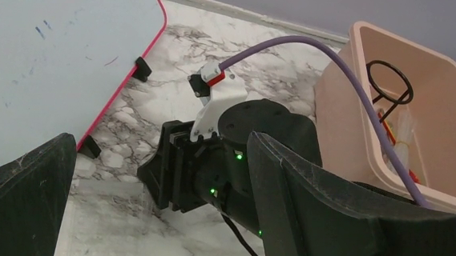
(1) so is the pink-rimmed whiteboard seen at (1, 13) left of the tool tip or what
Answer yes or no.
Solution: yes
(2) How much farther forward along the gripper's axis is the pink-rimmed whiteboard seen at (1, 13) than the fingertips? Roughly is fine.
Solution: approx. 8 in
